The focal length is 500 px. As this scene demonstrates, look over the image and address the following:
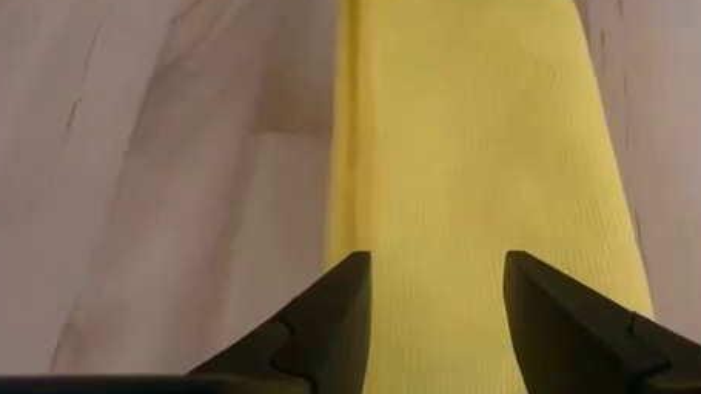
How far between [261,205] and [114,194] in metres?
0.054

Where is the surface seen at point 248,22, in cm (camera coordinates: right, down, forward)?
(-4.4, -7.7, 22.6)

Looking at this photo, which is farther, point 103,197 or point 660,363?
point 103,197

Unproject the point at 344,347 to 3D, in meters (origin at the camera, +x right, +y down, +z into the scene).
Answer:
(-0.001, 0.022, 0.074)

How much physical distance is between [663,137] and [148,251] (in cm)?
20.3

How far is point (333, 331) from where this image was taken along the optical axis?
2.76 inches

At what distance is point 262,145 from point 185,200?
0.035 metres

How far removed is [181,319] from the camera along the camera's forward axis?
17.2cm

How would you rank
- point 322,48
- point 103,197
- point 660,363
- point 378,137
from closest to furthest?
point 660,363 → point 378,137 → point 103,197 → point 322,48

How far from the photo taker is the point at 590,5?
0.226 meters

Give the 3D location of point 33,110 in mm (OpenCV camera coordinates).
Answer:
(-124, -34, 209)

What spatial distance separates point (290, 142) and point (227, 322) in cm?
7.1

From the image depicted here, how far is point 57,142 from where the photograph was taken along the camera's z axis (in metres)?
0.202

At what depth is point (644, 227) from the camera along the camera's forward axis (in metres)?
0.179

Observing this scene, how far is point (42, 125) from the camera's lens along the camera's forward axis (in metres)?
0.206

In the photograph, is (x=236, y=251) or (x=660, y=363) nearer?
(x=660, y=363)

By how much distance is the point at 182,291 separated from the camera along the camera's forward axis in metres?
0.176

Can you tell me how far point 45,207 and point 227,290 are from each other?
0.245 feet

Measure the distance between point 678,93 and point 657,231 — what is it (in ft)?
0.226

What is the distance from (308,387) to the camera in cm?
5.7

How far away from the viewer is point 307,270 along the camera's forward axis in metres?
0.178

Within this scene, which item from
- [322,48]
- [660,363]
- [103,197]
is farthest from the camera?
[322,48]

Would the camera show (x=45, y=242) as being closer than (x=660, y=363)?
No
